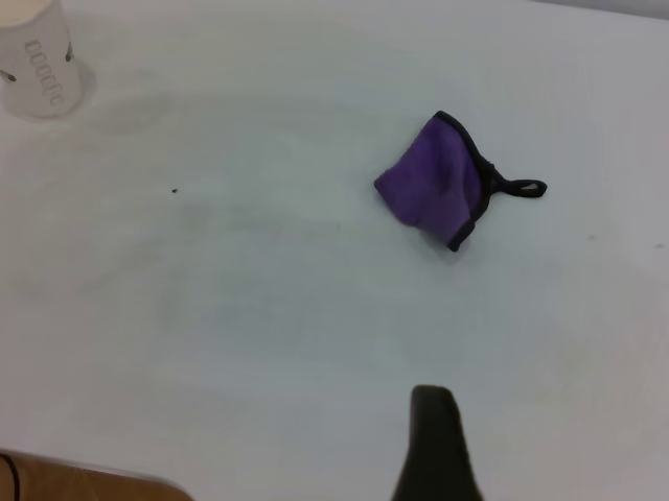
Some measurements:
**Question:** closer one? point <269, 31> / point <160, 453>
**Answer:** point <160, 453>

**Question:** From the camera's point of view, is point <139, 307> or point <659, 76> farther away?
**Answer:** point <659, 76>

**Question:** Camera distance of point <184, 132>? Measure in millimeters. Number only.
**Answer:** 610

**Question:** Estimate the distance between the camera and point <609, 213>. Measure in millimeters. Number only.
**Answer:** 573

**Question:** Point <55, 90> is how far from the camera? Measure in millimeters. Number only.
**Answer:** 593

